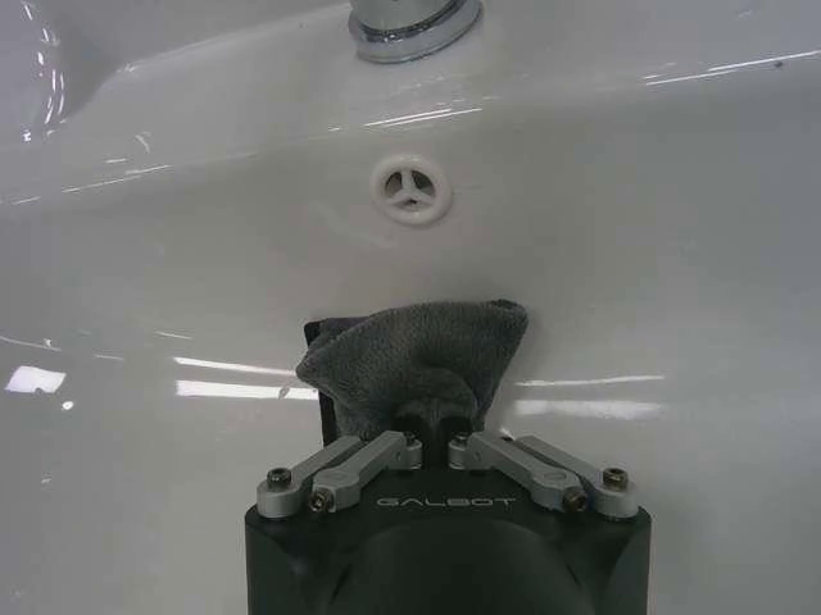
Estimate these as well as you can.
Prompt: Looking at the picture, what's the actual width of the drain at x=412, y=192?
Response: 1.0 inches

Prompt: Give me the depth of the drain at x=412, y=192.
Response: 6.2 inches

